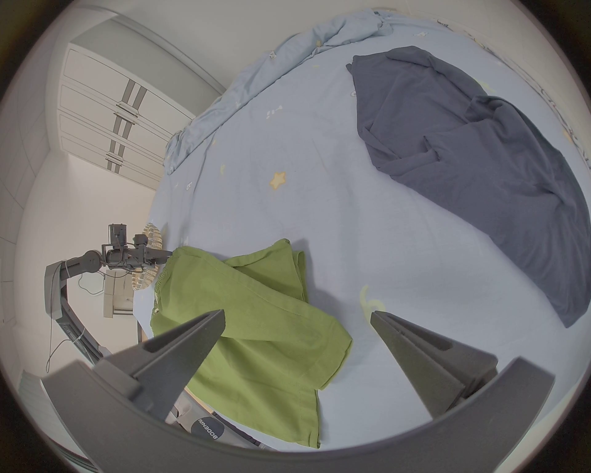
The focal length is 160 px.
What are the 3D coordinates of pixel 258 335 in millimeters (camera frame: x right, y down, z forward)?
(-40, 106, 152)

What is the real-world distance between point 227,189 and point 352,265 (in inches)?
11.96

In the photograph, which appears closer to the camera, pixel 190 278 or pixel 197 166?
pixel 190 278

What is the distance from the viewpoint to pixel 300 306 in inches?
5.66

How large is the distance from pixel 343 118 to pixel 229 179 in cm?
26.9

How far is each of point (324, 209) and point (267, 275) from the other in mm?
112

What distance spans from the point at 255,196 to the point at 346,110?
0.727 ft

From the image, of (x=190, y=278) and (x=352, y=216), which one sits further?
(x=190, y=278)

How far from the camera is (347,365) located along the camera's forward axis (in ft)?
0.431

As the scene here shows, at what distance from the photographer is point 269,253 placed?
205mm

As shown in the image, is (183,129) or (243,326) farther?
(183,129)

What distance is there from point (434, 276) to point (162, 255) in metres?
0.570

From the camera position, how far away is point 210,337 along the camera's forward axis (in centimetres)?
7.1

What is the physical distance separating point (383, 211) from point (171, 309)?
39.1 centimetres

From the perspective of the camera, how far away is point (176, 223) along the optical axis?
469 millimetres

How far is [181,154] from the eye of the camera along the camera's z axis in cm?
69.9

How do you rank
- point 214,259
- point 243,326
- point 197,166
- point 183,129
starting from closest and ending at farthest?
point 243,326 → point 214,259 → point 197,166 → point 183,129

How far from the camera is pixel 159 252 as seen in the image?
372 mm

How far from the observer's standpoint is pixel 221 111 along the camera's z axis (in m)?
0.527

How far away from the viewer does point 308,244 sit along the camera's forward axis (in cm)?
19.4

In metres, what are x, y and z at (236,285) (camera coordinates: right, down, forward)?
(-0.078, 0.064, 0.201)

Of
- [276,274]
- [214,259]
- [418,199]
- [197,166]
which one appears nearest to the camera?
[418,199]

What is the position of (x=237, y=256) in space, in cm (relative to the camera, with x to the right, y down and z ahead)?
(-9.3, 3.2, 24.7)
